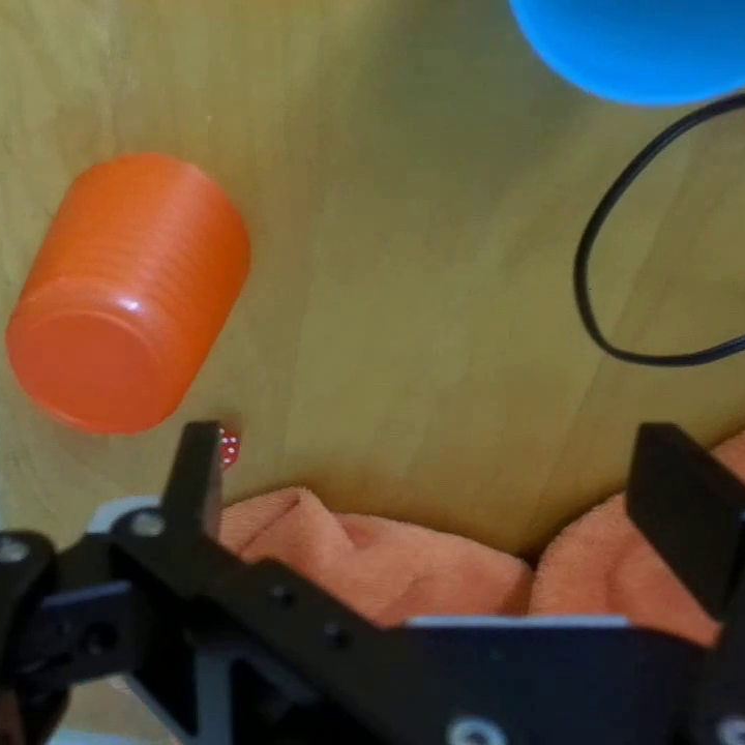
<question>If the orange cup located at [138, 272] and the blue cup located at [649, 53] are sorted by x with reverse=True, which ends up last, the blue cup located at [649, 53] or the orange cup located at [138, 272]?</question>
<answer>the orange cup</answer>
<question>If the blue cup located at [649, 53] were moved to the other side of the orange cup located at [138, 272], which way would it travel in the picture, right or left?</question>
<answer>left</answer>
